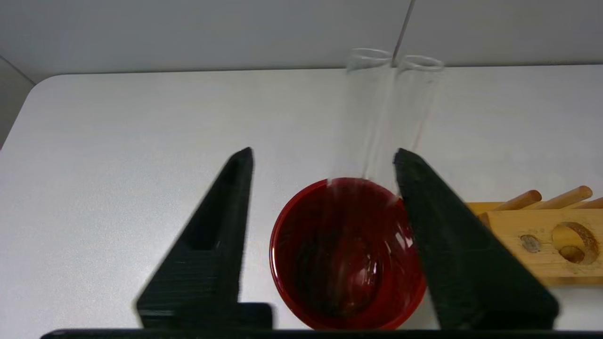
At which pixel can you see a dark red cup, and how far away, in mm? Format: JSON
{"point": [348, 254], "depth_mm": 234}
